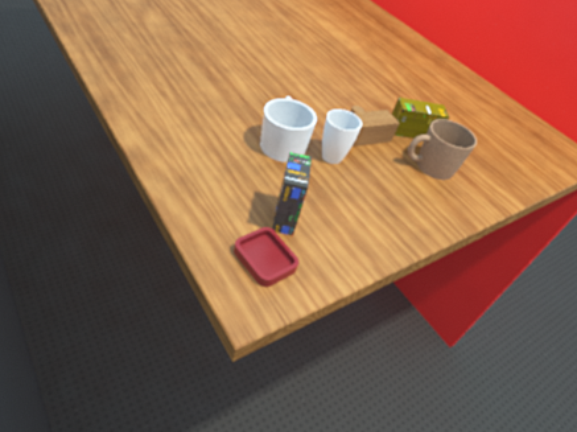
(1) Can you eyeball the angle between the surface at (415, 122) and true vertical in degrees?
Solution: 0°
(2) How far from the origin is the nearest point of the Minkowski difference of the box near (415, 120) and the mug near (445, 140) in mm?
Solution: 37 millimeters
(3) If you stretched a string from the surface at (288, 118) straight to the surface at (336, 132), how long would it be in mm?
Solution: 97 millimeters
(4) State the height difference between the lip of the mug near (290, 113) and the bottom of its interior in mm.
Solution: 58 millimeters
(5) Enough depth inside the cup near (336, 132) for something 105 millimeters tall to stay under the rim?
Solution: no
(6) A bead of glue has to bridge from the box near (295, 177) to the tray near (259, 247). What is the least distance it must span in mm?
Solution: 9 millimeters
